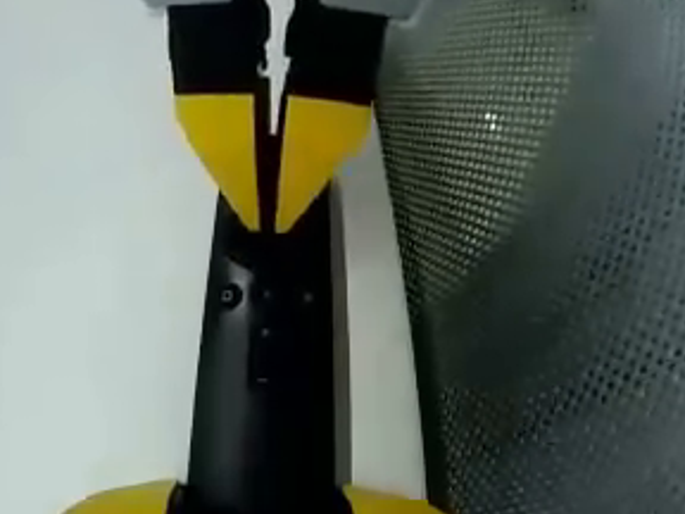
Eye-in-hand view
Where along the depth axis is the spot at [134, 82], counting from the camera?
20.9 centimeters.
Of the spot at [243, 227] and the spot at [239, 491], which sits deeper in the scene?
The spot at [243, 227].
From this vantage point, how far off is the spot at [93, 17]?
23.8 centimeters.
